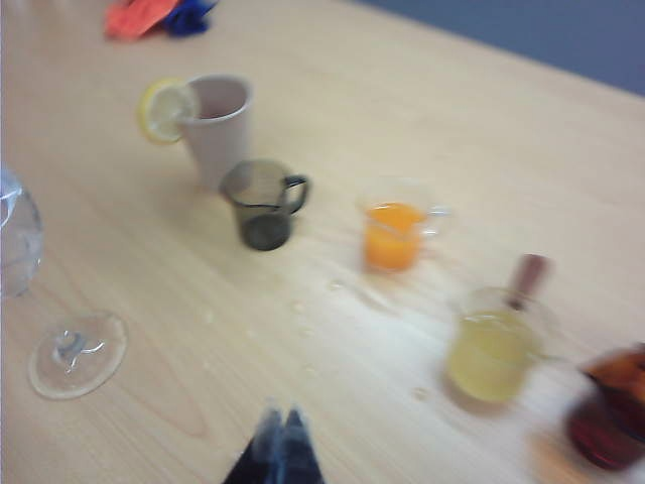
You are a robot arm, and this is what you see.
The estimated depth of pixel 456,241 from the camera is 0.41 m.
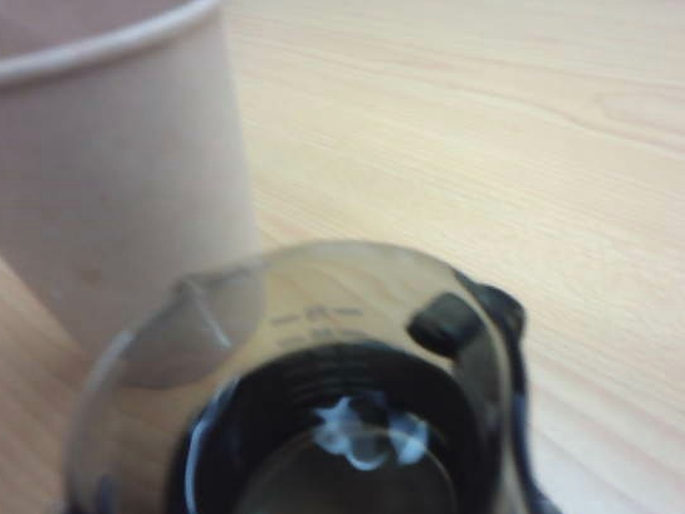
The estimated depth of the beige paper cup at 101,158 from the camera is 0.11 m.
